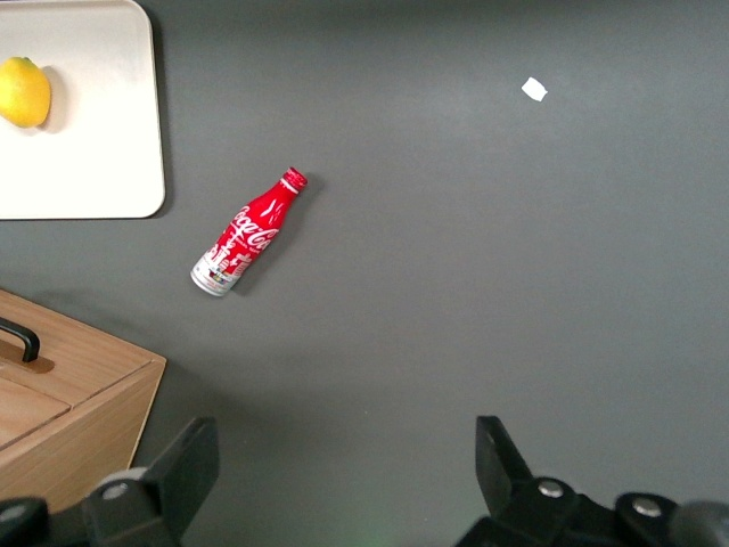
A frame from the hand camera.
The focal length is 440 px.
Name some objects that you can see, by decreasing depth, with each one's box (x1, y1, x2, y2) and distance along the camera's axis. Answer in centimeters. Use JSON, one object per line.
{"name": "white tray", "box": [0, 0, 164, 219], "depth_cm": 57.0}
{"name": "small white paper piece", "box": [522, 77, 548, 101], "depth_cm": 53.3}
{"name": "yellow lemon", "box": [0, 57, 51, 128], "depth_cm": 52.4}
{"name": "red Coca-Cola bottle", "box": [190, 168, 308, 296], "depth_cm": 51.9}
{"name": "wooden box", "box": [0, 291, 166, 512], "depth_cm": 42.1}

